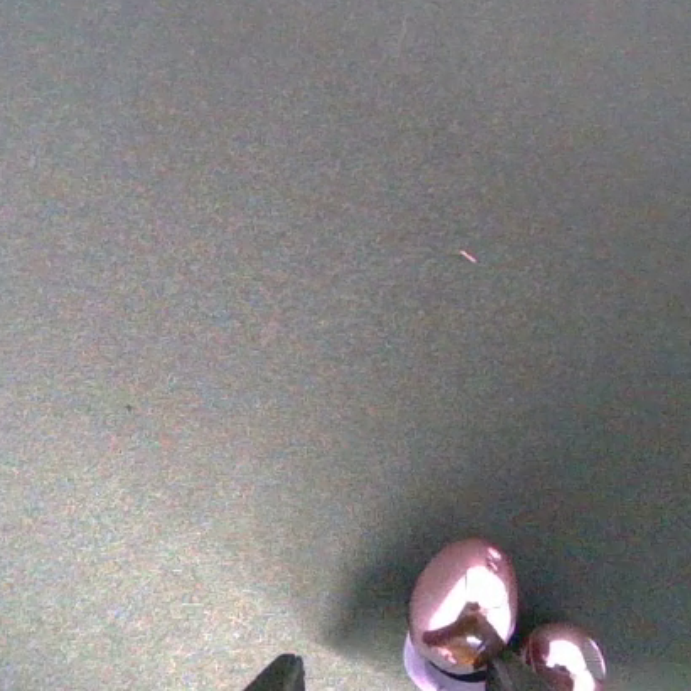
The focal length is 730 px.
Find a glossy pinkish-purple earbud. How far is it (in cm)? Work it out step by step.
Pixel: (560, 648)
Edge pixels: (524, 657), (602, 657)
Apparent size = 602 − 524 = 78 px
Actual size ≈ 1.2 cm
Depth = focal length × actual size / apparent size = 730 × 1.2 / 78 = 11.2 cm
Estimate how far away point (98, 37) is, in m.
0.137
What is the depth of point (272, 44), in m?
0.131
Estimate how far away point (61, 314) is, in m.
0.133
